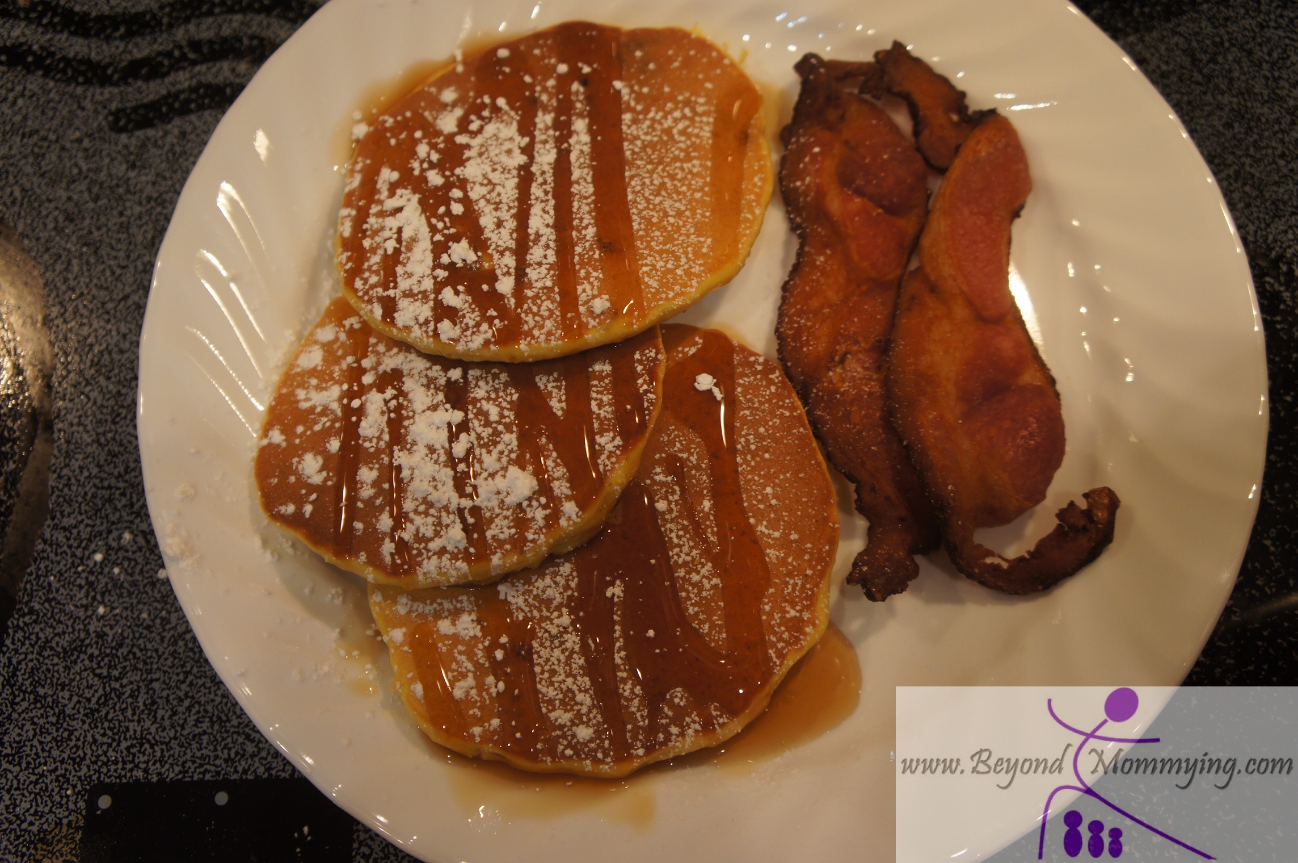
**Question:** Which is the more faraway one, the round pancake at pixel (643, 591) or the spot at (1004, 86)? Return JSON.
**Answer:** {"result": "spot at (1004, 86)"}

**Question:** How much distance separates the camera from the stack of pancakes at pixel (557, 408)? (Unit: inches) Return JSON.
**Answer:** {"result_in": 7.3}

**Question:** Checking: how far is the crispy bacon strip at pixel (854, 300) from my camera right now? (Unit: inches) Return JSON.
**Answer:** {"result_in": 8.1}

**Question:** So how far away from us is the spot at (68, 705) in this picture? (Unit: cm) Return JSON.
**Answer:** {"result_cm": 20.7}

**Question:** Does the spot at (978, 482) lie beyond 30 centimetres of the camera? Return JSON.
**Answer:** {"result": false}

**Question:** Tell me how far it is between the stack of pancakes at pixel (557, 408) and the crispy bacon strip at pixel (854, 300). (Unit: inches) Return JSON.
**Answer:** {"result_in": 3.1}

